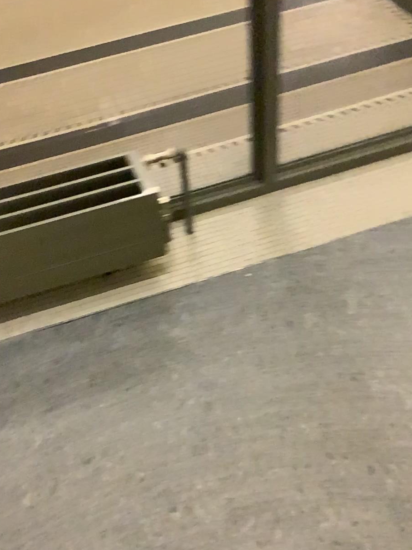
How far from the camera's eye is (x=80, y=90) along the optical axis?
9.02 ft

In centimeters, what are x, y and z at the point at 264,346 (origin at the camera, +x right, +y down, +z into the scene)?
(14, 17, 175)

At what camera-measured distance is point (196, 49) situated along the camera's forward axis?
115 inches

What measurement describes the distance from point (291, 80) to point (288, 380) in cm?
136

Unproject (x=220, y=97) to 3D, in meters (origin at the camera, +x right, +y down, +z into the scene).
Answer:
(0.05, -0.64, 2.62)

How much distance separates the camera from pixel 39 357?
177 centimetres

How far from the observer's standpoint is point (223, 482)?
1487mm

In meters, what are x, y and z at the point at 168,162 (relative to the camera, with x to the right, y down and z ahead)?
(-0.11, -0.33, 2.14)

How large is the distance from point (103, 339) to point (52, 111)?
119 cm

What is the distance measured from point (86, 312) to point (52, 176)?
0.39m

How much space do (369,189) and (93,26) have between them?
1621mm

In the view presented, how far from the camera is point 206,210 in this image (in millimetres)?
2143

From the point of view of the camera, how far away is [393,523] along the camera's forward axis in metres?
1.40

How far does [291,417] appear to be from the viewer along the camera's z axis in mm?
1595

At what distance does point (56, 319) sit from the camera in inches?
73.0

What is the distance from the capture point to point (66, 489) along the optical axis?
1491mm

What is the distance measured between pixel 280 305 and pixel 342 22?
64.6 inches
